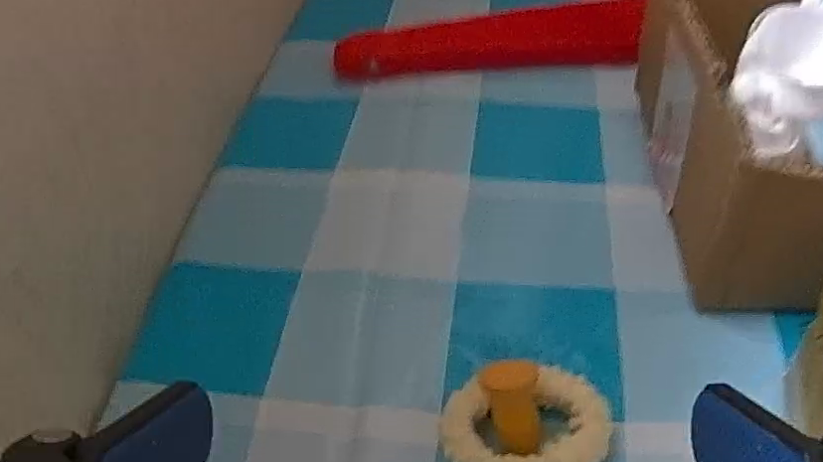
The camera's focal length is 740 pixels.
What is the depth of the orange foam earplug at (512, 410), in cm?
21.0
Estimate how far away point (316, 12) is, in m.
0.418
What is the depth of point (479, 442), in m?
0.196
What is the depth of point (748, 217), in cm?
20.9
